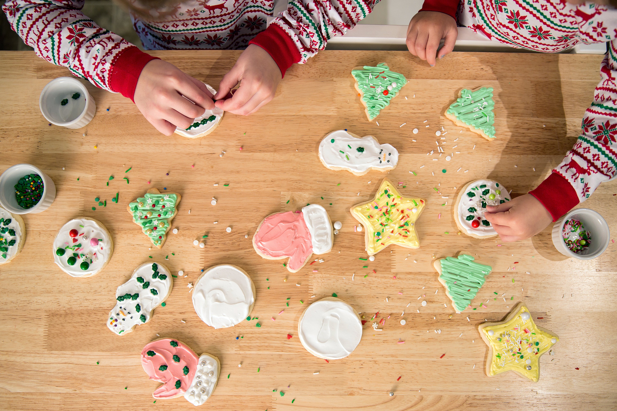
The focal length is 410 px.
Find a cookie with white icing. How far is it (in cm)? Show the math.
Position in the image: (295, 236)
Edges: (253, 246), (331, 227)
Span in the image = √((331 - 253)² + (246 - 227)²) = 80 px
Real span ≈ 9.3 cm
Depth = focal length · real span / span in the image = 410 · 9.3 / 80 = 47.7 cm
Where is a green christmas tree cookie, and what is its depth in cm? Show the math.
Position in the image: (461, 278)
Edges: (456, 257), (467, 306)
Span in the image = √((467 - 456)² + (306 - 257)²) = 50 px
Real span ≈ 5.8 cm
Depth = focal length · real span / span in the image = 410 · 5.8 / 50 = 47.6 cm
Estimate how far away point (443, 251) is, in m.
0.485
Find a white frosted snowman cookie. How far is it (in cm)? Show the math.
Position in the image: (356, 153)
Edges: (319, 148), (398, 159)
Span in the image = √((398 - 319)² + (159 - 148)²) = 80 px
Real span ≈ 9.5 cm
Depth = focal length · real span / span in the image = 410 · 9.5 / 80 = 48.7 cm
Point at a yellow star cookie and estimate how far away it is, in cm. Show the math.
Position in the image: (516, 344)
Edges: (489, 349), (558, 337)
Span in the image = √((558 - 489)² + (349 - 337)²) = 70 px
Real span ≈ 8.1 cm
Depth = focal length · real span / span in the image = 410 · 8.1 / 70 = 47.4 cm
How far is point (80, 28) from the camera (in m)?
0.451
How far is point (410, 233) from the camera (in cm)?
47.8
